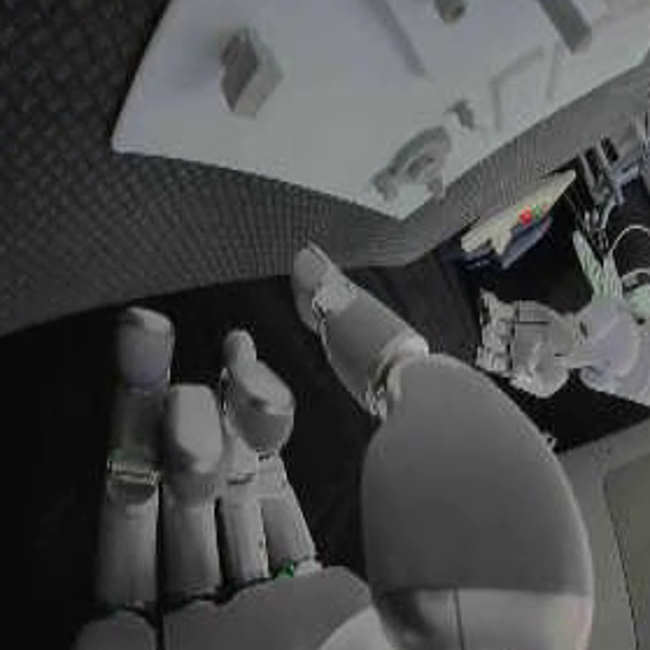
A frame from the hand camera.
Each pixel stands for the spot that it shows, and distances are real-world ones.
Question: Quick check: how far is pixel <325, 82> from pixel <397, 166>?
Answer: approximately 5.2 inches

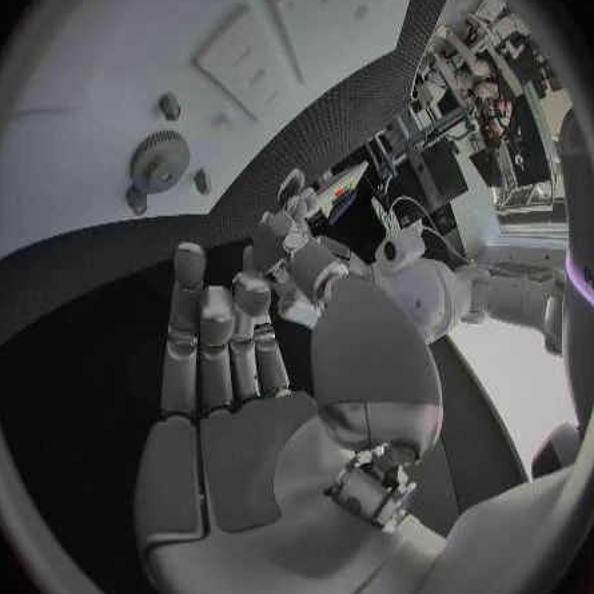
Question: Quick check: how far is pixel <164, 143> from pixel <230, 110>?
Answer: approximately 2.8 inches

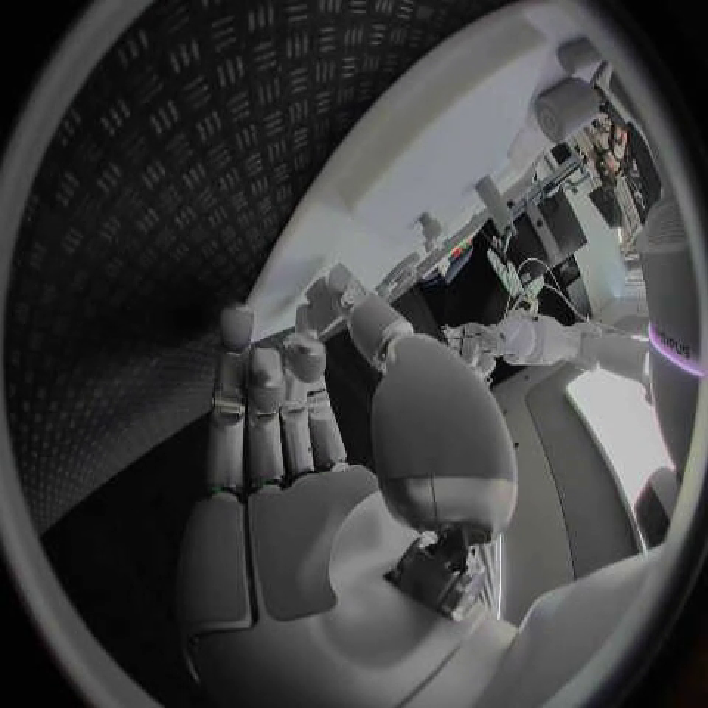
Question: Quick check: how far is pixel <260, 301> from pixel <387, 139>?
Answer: approximately 3.5 inches

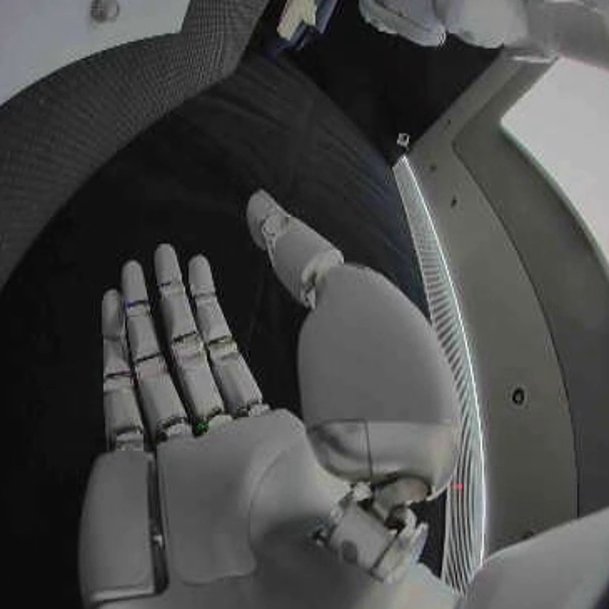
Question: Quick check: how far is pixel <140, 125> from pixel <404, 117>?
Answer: approximately 116.0 inches

